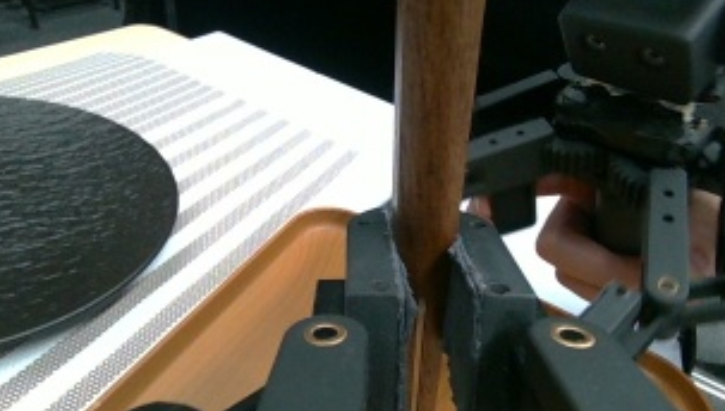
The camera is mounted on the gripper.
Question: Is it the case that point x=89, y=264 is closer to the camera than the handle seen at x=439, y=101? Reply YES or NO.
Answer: NO

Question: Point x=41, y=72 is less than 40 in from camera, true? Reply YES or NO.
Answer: YES

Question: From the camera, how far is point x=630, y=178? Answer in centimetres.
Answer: 17.3 cm from the camera.

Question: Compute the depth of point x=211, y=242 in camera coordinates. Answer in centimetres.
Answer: That's 31.7 cm.

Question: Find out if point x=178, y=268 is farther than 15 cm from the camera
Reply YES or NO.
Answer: YES

